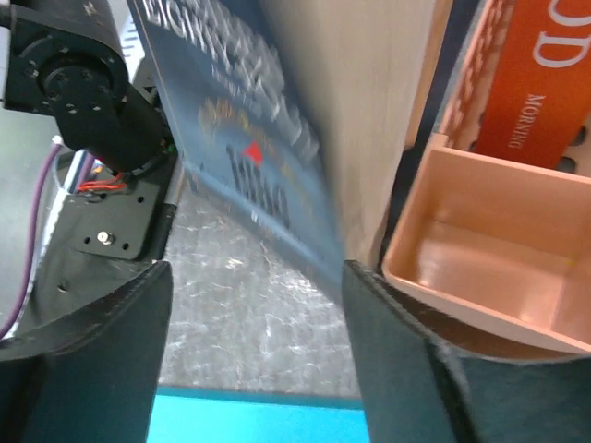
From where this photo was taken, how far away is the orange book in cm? 16.0
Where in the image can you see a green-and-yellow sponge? Not visible
